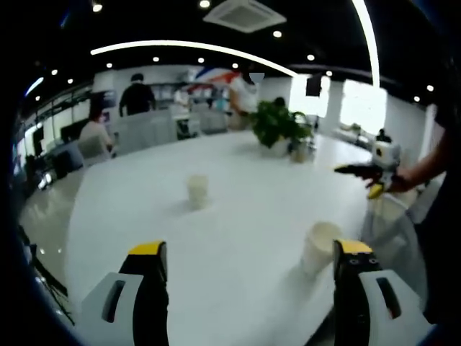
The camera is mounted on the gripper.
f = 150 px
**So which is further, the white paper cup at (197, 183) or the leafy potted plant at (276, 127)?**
leafy potted plant

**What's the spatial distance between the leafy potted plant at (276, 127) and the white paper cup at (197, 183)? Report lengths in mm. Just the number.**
516

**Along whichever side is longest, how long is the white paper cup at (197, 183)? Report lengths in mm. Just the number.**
100

